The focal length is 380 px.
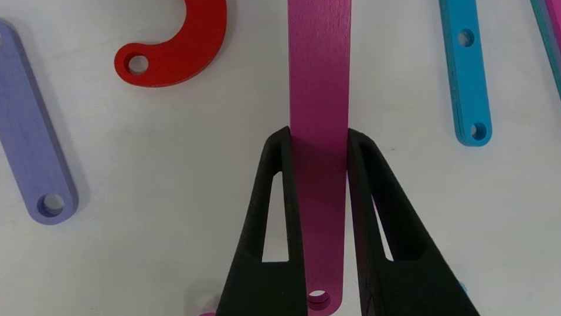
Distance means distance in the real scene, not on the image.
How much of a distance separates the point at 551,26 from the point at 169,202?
0.233 metres

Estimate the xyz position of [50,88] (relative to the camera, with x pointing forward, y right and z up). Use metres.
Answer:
(0.166, -0.100, 0.030)

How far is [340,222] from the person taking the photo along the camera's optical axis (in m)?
0.127

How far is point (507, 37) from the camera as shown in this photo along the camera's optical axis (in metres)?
0.214

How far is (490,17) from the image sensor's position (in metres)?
0.212

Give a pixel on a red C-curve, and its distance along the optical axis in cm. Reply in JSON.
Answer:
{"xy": [206, 18], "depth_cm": 17.1}

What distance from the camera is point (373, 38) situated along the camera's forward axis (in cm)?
19.6

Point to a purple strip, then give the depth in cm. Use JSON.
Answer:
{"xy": [18, 118], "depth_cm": 15.8}

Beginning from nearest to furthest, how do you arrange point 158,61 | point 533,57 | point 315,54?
point 315,54, point 158,61, point 533,57

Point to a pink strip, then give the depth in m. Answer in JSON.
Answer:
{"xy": [320, 54], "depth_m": 0.112}

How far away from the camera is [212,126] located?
18.0 centimetres

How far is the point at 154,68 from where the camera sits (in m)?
0.167

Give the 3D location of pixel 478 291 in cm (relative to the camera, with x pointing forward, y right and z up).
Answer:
(20.8, 11.2, -7.5)

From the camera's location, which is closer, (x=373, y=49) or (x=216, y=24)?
(x=216, y=24)

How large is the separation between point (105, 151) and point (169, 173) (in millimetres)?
29

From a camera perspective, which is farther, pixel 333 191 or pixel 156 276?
pixel 156 276

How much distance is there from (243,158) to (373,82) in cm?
7.8

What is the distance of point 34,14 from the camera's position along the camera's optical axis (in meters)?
0.165

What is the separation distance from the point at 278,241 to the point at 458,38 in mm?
145

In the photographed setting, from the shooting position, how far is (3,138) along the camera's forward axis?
0.157 m
